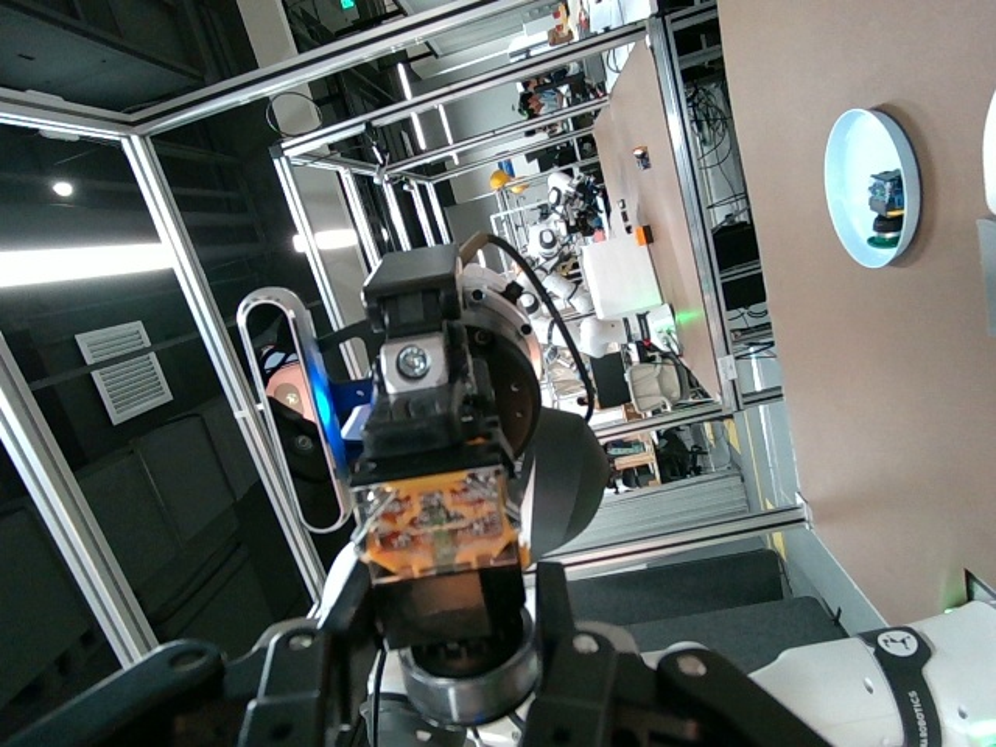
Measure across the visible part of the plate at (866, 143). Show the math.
Real size ≈ 17.6 cm
Edge pixels: (873, 111), (873, 266)
Size in the image = 266 − 111 = 155 px
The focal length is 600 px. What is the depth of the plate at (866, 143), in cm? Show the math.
Depth = focal length × real size / size in the image = 600 × 17.6 / 155 = 68.1 cm
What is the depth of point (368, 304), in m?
0.155
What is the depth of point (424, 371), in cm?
14.9
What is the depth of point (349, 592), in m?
0.137
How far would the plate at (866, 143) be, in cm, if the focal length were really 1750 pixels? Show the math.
Depth = focal length × real size / size in the image = 1750 × 17.6 / 155 = 198.7 cm
